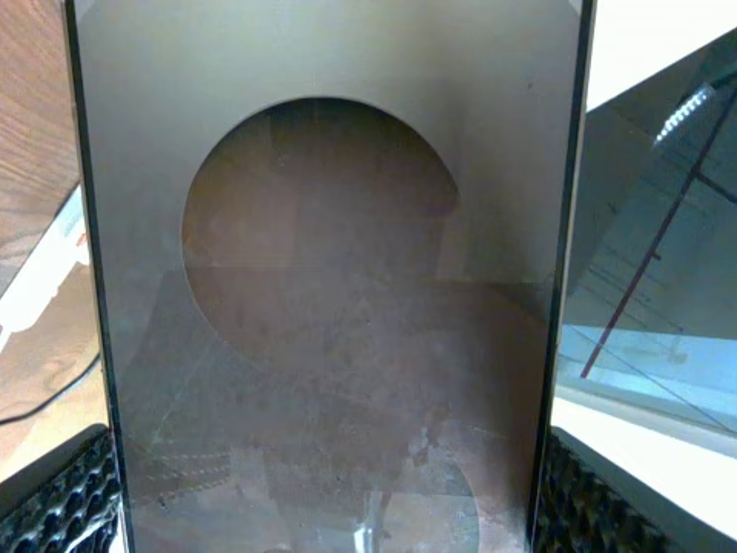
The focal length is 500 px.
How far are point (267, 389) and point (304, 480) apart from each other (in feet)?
0.06

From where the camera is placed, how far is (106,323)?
7.9 cm

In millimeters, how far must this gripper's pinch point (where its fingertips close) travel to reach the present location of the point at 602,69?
350

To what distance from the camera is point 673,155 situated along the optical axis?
2.40 meters

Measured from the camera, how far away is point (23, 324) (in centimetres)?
51.5

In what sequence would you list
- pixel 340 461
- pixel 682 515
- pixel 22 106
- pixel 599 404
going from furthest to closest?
pixel 599 404 > pixel 22 106 > pixel 340 461 > pixel 682 515

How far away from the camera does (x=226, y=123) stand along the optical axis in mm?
74

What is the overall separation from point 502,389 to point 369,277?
0.101ft

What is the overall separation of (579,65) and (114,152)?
71 millimetres

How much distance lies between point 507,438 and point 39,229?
0.53 metres

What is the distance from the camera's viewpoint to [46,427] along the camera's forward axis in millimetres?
874

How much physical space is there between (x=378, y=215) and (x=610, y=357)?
2.19 metres

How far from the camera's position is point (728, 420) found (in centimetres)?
159.8

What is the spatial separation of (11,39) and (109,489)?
34.0 cm

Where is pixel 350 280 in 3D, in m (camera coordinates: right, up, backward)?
(-0.003, -0.001, -0.081)

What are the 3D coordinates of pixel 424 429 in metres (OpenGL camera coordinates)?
(0.010, -0.027, -0.088)

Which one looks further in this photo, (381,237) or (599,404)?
(599,404)

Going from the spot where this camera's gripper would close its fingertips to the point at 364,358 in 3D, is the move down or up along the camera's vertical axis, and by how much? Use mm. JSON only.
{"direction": "up", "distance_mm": 20}

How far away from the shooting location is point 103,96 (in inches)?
2.78

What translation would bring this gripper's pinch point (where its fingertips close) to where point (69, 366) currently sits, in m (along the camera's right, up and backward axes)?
(-0.537, -0.130, -0.767)

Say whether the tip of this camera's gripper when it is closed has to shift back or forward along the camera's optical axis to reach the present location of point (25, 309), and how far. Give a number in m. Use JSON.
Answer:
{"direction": "forward", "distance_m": 0.407}

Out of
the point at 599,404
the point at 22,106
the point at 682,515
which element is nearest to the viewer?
the point at 682,515

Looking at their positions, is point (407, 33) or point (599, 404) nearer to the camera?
point (407, 33)

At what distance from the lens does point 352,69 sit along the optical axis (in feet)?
0.24

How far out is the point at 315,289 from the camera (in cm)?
8.1

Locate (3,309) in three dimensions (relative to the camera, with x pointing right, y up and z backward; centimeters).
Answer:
(-37.8, -3.4, -48.2)
